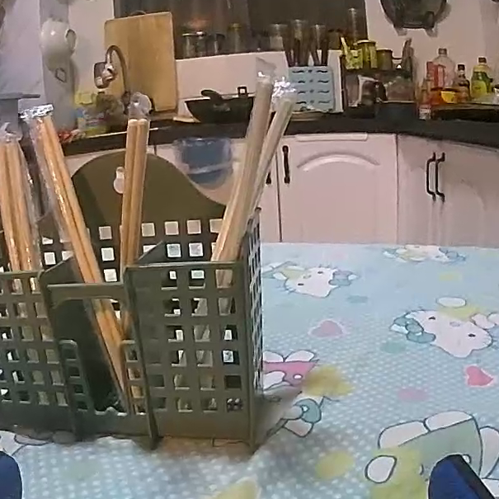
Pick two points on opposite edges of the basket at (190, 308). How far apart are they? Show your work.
Actual size ≈ 17.7 cm
Edge pixels: (109, 153), (109, 434)
Apparent size = 434 - 153 = 281 px
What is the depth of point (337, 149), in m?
1.598
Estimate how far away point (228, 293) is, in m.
0.252
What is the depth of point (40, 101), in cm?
176.5
